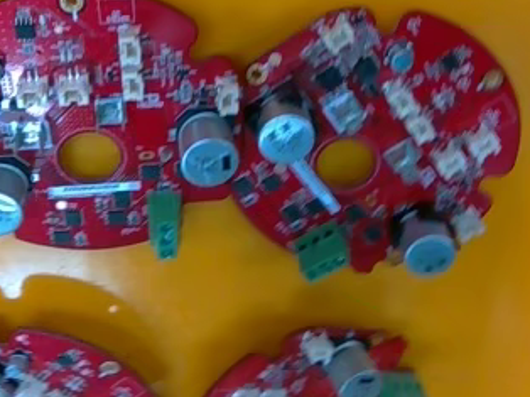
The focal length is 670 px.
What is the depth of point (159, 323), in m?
0.234
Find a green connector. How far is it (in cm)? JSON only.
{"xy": [319, 250], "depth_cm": 21.2}
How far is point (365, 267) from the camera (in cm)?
22.7
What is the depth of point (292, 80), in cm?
19.5
